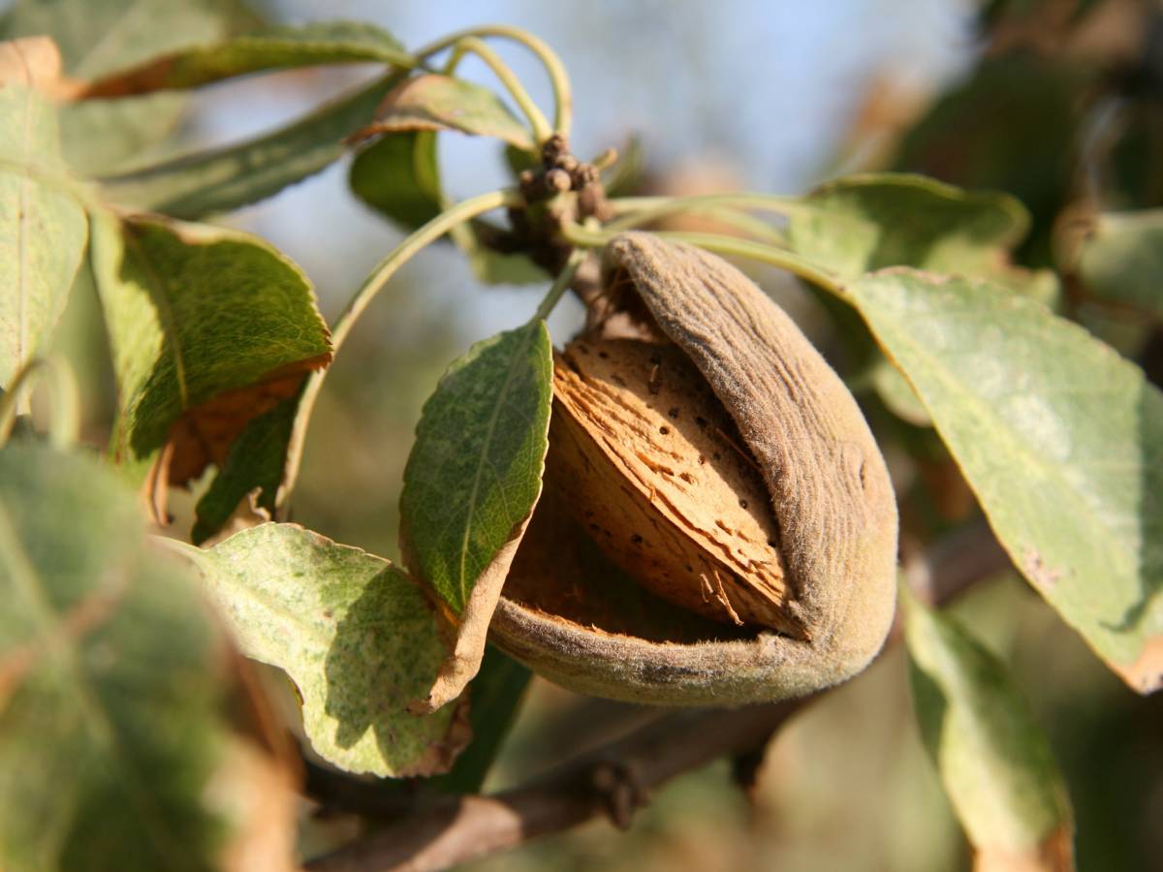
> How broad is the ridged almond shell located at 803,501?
approximately 3.3 centimetres
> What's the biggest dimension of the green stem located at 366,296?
approximately 3.3 centimetres
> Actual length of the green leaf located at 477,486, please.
approximately 3.0 centimetres
